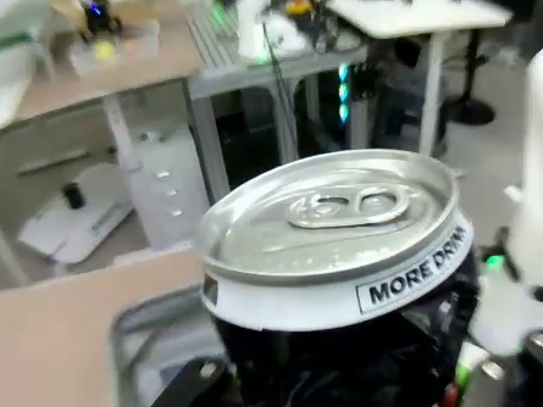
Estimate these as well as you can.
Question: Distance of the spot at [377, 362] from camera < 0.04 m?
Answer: no

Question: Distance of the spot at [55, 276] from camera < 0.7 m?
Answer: no

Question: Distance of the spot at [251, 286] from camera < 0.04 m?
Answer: no

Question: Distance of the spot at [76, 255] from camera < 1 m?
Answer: no

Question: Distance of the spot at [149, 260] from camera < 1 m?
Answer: yes

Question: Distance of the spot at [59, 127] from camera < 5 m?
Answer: yes

